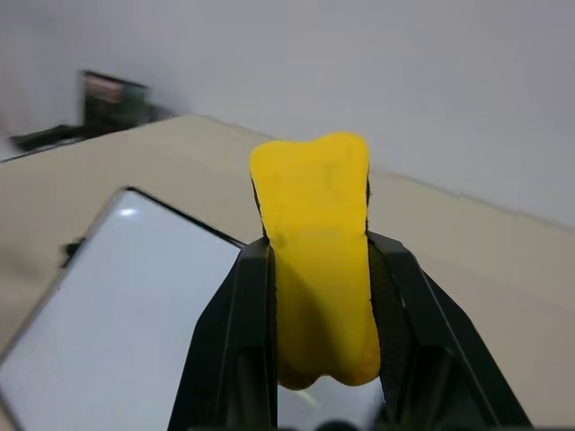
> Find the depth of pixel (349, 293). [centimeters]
8.4 cm
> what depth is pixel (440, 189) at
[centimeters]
56.5 cm
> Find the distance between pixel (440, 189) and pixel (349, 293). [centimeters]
54.0 cm
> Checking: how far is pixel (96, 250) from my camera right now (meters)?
0.314 m
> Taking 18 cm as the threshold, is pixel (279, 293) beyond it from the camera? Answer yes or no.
No
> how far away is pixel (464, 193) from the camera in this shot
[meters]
0.546 m
